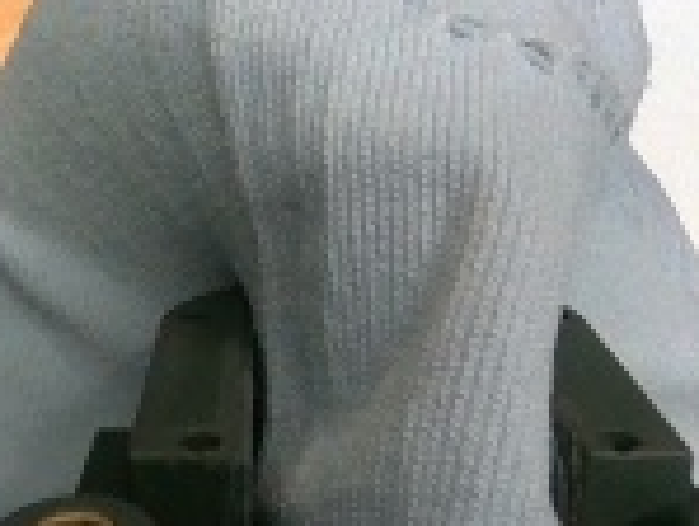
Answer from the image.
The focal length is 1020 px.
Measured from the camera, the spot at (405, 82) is 8.9 centimetres away.
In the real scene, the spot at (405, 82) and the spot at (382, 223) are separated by 1.3 centimetres, point to point.
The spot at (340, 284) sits 8.6 centimetres from the camera.
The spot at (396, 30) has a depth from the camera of 9.2 centimetres.
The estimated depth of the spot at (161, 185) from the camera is 9.9 centimetres.
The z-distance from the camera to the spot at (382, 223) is 8.6 centimetres.
